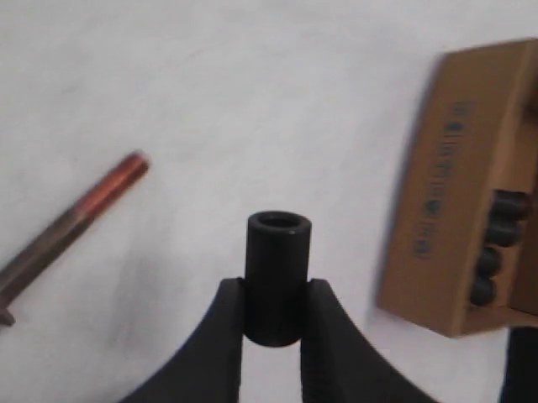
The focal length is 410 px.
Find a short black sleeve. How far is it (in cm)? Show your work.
Location: (279, 243)
Endpoints: (270, 347), (280, 210)
Apparent size = √((280 - 270)² + (347 - 210)²) = 137 px
True size ≈ 3.7 cm
Depth = focal length × true size / apparent size = 410 × 3.7 / 137 = 11.1 cm
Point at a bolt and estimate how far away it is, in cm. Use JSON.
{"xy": [71, 227], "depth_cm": 13.4}
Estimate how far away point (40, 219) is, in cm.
13.4
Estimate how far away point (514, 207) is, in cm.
25.5
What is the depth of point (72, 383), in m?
0.150
